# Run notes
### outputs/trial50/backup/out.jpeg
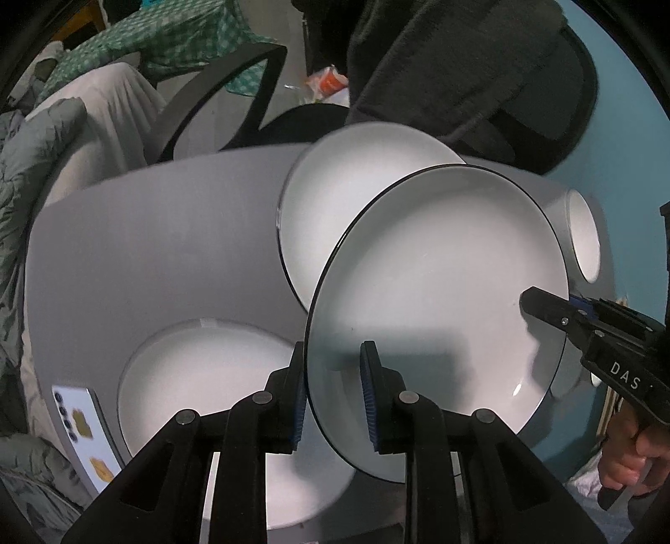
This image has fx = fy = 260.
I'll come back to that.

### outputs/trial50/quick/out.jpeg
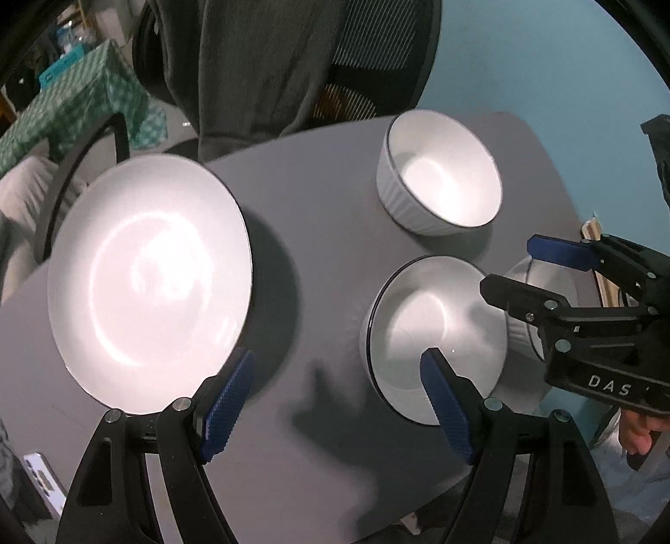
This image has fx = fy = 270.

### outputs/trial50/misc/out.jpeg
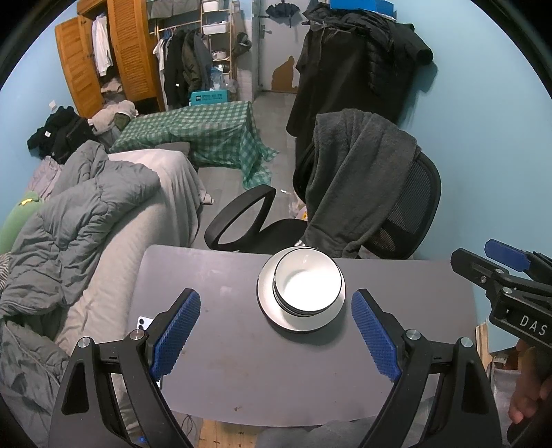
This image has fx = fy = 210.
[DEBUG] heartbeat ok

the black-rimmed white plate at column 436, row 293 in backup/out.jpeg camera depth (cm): 12.7
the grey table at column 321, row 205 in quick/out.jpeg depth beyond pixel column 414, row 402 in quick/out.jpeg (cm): 3.9
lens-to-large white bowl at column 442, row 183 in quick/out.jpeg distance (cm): 22.1
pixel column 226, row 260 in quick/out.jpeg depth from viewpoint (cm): 15.6
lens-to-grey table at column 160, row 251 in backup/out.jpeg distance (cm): 15.4
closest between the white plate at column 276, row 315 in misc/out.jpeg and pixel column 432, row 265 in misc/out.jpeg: white plate at column 276, row 315 in misc/out.jpeg
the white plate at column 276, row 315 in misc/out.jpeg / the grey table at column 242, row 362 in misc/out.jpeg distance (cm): 11.9
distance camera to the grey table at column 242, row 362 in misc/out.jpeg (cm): 34.3
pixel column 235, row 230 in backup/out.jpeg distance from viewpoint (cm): 16.6
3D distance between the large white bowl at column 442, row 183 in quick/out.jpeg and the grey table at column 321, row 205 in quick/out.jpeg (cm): 11.5
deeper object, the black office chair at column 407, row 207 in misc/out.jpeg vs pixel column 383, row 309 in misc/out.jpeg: black office chair at column 407, row 207 in misc/out.jpeg
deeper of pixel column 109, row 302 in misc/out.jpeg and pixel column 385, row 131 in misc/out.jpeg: pixel column 109, row 302 in misc/out.jpeg
